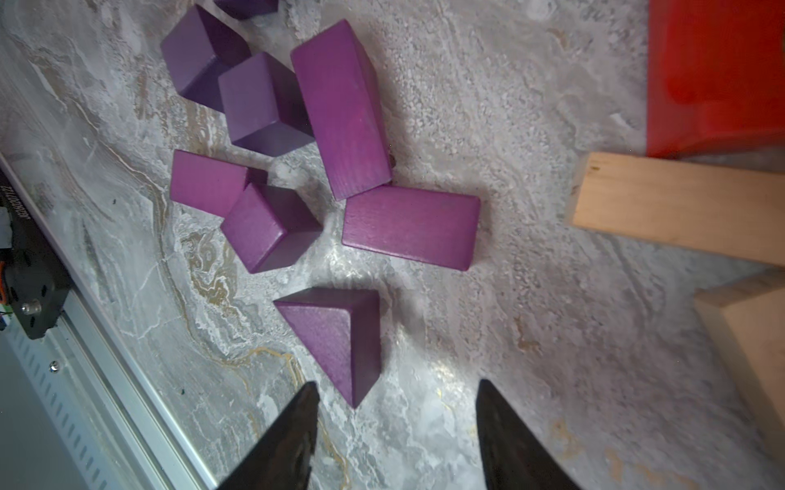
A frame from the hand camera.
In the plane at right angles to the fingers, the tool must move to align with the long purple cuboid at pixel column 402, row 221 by 0.3 cm right and 4.1 cm up.
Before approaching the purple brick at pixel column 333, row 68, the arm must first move 2.6 cm left and 9.6 cm up.
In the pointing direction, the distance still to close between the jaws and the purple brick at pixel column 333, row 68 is 7.1 cm.
